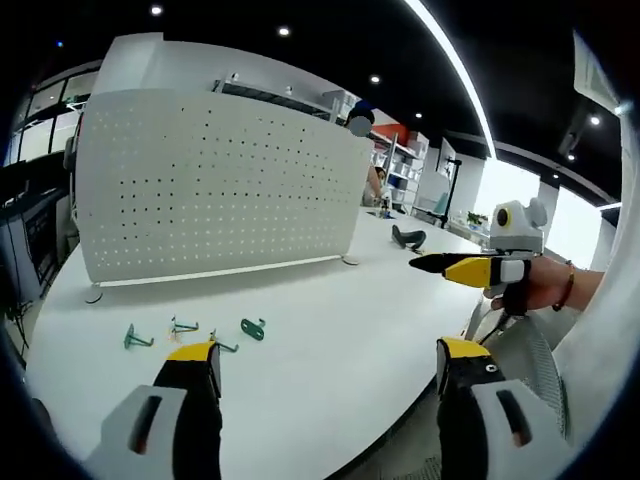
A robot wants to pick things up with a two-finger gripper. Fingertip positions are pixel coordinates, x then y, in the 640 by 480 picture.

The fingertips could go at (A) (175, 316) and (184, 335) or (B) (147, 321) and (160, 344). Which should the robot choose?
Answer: A

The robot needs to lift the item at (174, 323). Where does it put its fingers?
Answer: [[170, 316], [185, 338]]

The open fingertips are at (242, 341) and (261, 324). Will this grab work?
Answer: Yes

